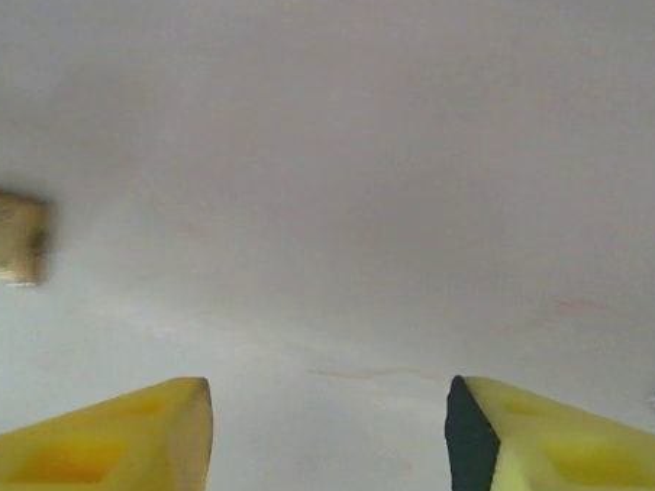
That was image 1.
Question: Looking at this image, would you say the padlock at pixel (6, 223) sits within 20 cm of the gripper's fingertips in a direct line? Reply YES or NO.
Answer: YES.

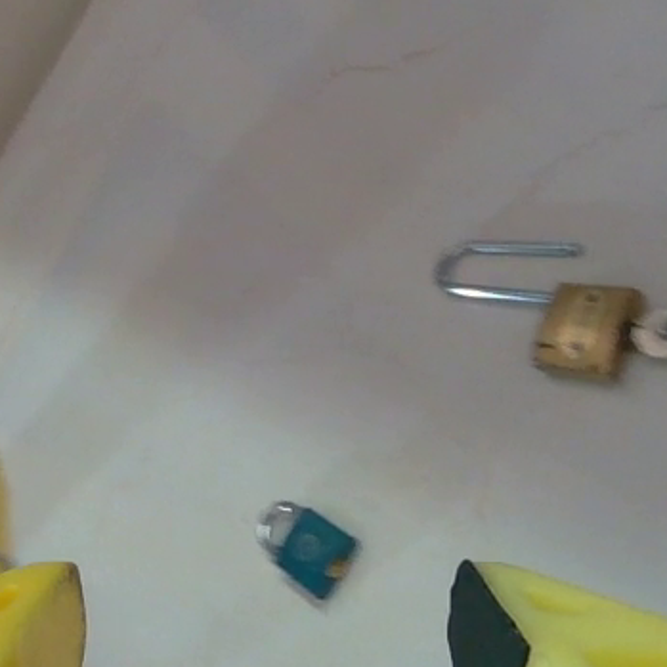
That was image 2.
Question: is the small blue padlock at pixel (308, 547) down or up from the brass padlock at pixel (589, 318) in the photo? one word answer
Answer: down

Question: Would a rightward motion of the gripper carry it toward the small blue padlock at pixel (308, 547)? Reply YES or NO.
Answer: YES.

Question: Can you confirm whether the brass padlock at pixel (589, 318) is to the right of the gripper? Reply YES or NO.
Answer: YES.

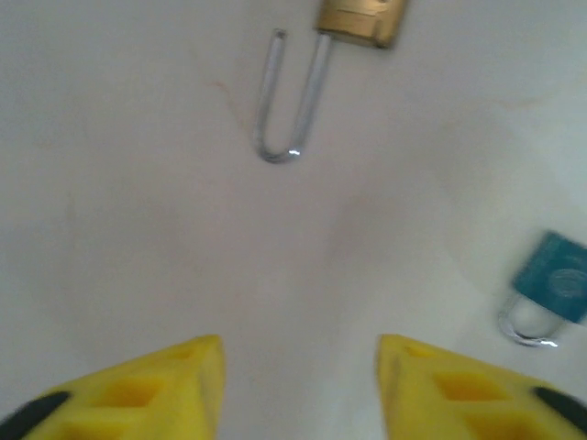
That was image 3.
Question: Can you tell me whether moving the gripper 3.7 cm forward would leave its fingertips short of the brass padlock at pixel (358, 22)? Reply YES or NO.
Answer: YES.

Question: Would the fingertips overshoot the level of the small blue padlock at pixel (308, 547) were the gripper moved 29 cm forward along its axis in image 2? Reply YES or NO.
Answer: YES.

